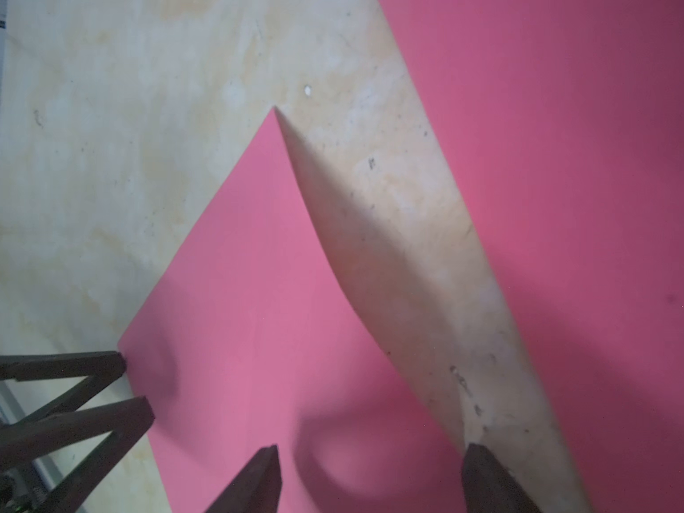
Distance of the paper at (254, 300) from the gripper fingertips (cm)?
7.9 cm.
